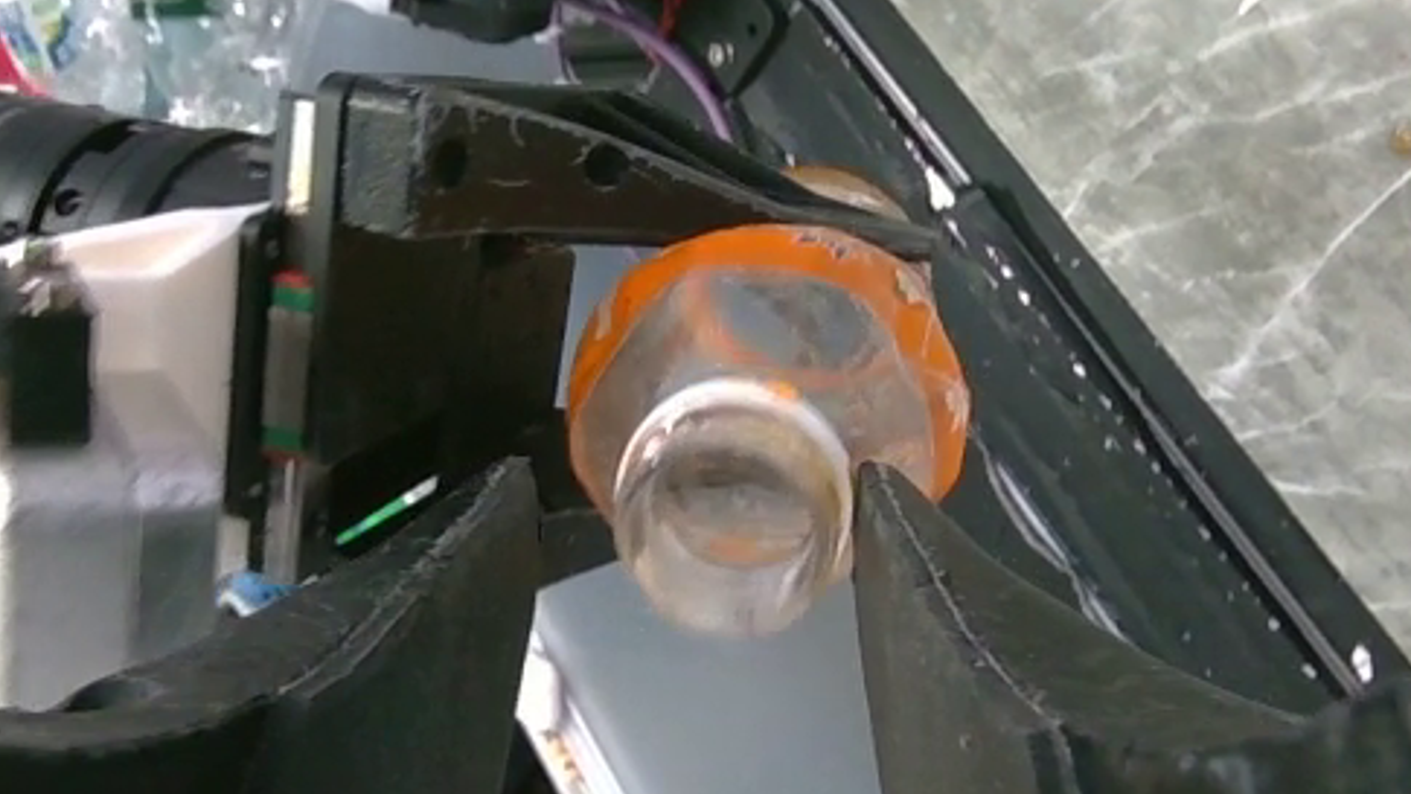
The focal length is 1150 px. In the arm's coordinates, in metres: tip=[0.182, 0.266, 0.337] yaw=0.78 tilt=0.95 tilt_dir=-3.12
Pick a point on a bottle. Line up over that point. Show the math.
Bottle: pixel (763, 359)
Spot straight below the gripper: (689, 487)
Offset right in the picture ≈ -0.009 m (as if seen from straight overhead; perspective puts the point's pixel right of the landing spot)
Offset up in the picture ≈ 0.011 m
Picture right, in the arm's axes = (cos(yaw), sin(yaw)) = (cos(0.78), sin(0.78)) = (0.711, 0.703)
Picture up, in the arm's axes = (-sin(yaw), cos(yaw)) = (-0.703, 0.711)
Move = offset right × picture right + offset up × picture up = -0.009 × (0.711, 0.703) + 0.011 × (-0.703, 0.711) = (-0.014, 0.001) m
New position = tip + move = (0.182, 0.266) + (-0.014, 0.001) = (0.168, 0.267) m
Length of the move = √((-0.014)² + 0.001²) = 0.014 m
Lined up already (within 0.02 m)? 0.014 < 0.02, so yes
